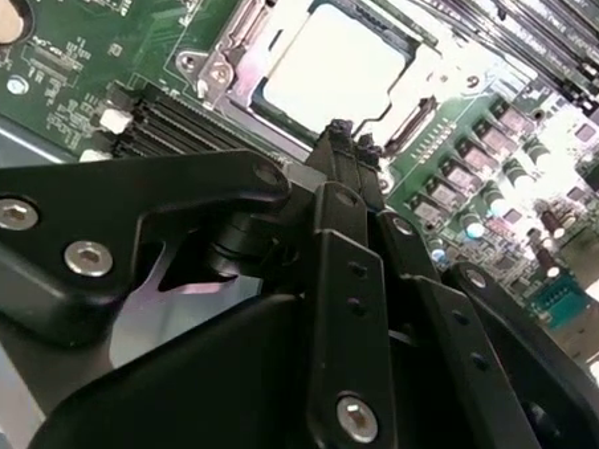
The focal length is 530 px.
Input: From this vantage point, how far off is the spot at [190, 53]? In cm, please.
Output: 19.5 cm or so.
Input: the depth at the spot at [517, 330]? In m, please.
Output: About 0.106 m from the camera.
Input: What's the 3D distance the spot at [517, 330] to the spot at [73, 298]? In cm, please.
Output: Somewhere around 8.3 cm.
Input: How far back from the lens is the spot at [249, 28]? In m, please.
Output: The spot at [249, 28] sits about 0.185 m away.
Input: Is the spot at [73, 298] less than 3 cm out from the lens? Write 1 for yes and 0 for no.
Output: 0
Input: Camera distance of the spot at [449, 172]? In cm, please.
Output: It's about 21.6 cm away.
